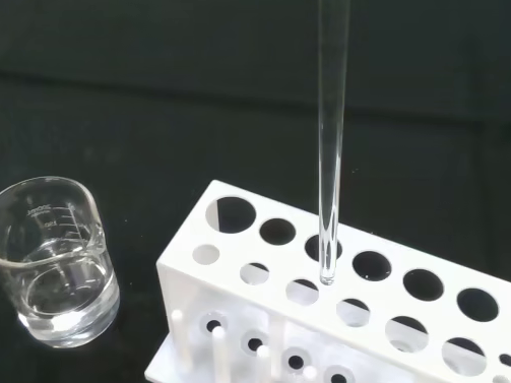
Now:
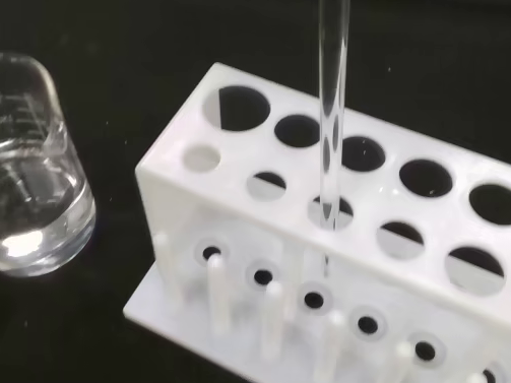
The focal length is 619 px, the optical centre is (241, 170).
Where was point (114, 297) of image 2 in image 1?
[136, 363]
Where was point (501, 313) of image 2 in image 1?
[424, 365]
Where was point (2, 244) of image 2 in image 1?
[50, 321]
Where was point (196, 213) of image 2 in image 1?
[200, 293]
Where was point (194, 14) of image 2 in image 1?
[194, 126]
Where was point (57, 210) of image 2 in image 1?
[93, 294]
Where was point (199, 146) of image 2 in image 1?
[203, 244]
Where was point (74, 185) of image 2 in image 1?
[104, 274]
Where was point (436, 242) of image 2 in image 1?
[379, 313]
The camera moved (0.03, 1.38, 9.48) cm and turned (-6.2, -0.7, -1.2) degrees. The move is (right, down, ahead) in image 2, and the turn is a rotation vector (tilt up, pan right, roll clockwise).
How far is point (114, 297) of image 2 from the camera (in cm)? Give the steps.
Same point in image 1: (136, 363)
Lens distortion: small
With the camera's turn undone = (136, 363) rotated by (6.2, 0.7, 1.2) degrees = (143, 289)
Disparity in x = 143 - 114 = 29 px
Pixels from centre = 143 - 241 = -98 px
Depth = (focal length * move right - pixels from centre * move ahead) / disparity = (619 * 0.03 - (-98) * 9.48) / 29 = (18.57 - (-929.04)) / 29 = 947.61 / 29 = 32.7 cm
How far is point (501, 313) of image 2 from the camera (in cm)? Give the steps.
Same point in image 1: (424, 365)
Lens distortion: small
With the camera's turn undone = (424, 365) rotated by (6.2, 0.7, 1.2) degrees = (424, 298)
Disparity in x = 424 - 501 = -77 px
Pixels from centre = 424 - 241 = 183 px
Depth = (focal length * move right - pixels from centre * move ahead) / disparity = (619 * 0.03 - 183 * 9.48) / (-77) = (18.57 - 1734.84) / (-77) = -1716.27 / (-77) = 22.3 cm
